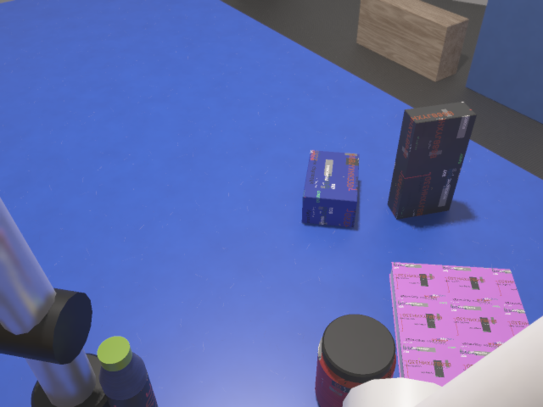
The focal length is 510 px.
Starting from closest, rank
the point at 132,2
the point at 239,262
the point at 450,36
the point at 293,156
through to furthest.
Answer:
the point at 239,262
the point at 293,156
the point at 132,2
the point at 450,36

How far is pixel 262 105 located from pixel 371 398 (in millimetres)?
779

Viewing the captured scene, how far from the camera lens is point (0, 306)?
1.363 feet

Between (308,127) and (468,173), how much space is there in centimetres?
31.0

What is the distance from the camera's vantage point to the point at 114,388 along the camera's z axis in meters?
0.487

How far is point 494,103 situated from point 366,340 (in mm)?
2057

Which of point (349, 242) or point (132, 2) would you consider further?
point (132, 2)

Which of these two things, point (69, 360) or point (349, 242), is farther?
point (349, 242)

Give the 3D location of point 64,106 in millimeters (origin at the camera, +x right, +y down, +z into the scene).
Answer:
(-439, -205, 1078)

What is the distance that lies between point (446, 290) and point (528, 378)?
42.8cm

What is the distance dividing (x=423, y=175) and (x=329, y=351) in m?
0.348

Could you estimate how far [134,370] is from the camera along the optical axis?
1.613 ft

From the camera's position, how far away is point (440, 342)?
0.602 meters

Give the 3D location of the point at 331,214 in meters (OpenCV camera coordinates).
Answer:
(0.091, 0.017, 0.777)

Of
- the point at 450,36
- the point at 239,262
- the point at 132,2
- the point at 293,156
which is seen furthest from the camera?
the point at 450,36

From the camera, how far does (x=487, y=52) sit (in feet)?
7.297

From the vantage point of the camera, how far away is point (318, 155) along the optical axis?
0.840 metres

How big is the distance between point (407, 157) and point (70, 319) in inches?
19.23

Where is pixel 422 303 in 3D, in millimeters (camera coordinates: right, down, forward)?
(191, 126, 646)

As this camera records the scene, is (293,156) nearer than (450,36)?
Yes

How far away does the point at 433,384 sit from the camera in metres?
0.379

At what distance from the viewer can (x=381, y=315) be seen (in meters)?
0.663

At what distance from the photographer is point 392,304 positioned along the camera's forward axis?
675 mm
